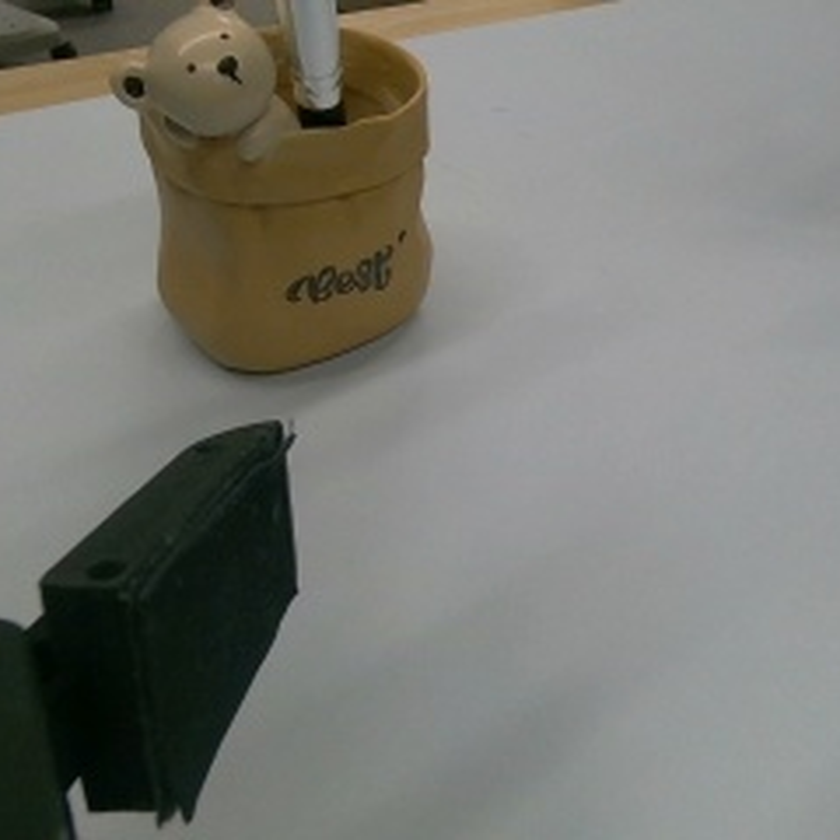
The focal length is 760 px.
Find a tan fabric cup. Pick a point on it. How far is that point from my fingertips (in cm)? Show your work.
Where the fingertips would meet: at (569, 470), depth ~ 11.4 cm
Tan fabric cup: at (295, 239), depth ~ 20.4 cm
Forward = object depth - fingertip depth = 20.4 - 11.4 = 9.0 cm
Right of the fingertips ~ -6.6 cm
Down from the fingertips ~ -5.6 cm
Distance = sqrt(forward**2 + right**2 + down**2) = sqrt(9.0**2 + (-6.6)**2 + (-5.6)**2) = 12.5 cm
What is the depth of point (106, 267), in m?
0.265
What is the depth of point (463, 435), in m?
0.228
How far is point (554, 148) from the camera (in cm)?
35.4
